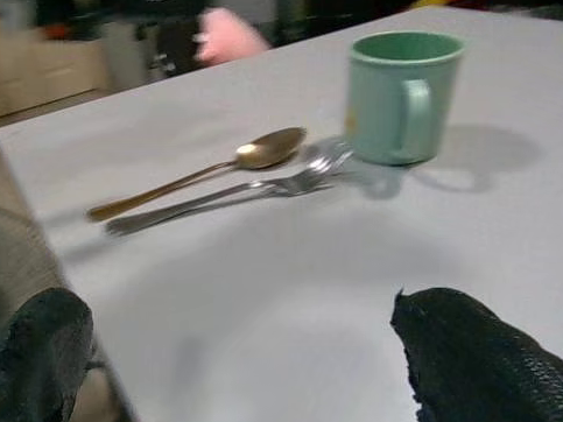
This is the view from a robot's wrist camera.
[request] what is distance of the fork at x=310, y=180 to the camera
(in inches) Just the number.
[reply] 14.5
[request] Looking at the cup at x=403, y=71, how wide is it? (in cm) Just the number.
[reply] 7.1
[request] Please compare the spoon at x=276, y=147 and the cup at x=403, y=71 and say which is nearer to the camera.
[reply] cup
